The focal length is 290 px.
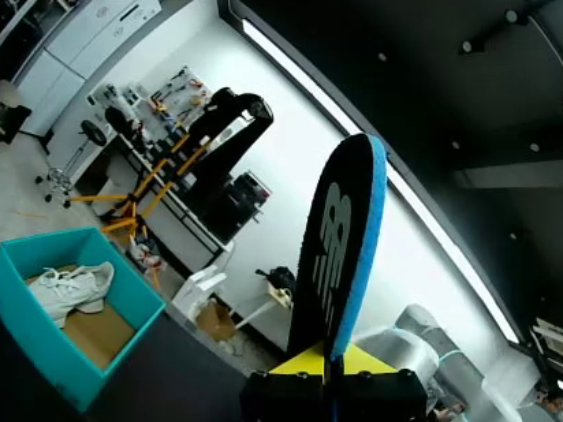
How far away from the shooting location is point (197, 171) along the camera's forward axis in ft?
7.625

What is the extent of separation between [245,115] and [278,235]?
1.359 metres

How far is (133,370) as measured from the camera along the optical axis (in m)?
0.553

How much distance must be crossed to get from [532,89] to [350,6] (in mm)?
2047

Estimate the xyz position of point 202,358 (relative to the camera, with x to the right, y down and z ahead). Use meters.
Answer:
(-0.281, 0.477, 0.850)

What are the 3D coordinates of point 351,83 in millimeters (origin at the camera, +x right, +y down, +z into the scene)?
(706, -1393, 2859)

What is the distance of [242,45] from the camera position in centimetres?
323.4

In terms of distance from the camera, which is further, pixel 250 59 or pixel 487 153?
pixel 250 59

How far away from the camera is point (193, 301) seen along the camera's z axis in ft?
7.643

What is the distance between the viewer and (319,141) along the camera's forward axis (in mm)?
3265

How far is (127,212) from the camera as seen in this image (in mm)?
2546

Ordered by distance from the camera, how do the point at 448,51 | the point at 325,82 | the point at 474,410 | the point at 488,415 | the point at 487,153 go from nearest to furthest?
the point at 488,415 < the point at 474,410 < the point at 448,51 < the point at 487,153 < the point at 325,82

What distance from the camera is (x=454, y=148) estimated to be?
2.836m

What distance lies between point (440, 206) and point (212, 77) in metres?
3.105

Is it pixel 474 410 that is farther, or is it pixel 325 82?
pixel 325 82

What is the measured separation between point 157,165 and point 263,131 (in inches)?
42.22

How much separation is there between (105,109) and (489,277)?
475.6 cm

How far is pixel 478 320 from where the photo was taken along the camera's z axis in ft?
11.133

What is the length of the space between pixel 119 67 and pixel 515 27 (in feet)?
12.009

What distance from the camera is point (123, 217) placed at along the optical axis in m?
2.538

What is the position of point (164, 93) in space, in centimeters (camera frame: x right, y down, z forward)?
(-147.1, -141.9, 312.3)

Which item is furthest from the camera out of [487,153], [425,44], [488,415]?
[487,153]

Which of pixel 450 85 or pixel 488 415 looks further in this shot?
pixel 450 85
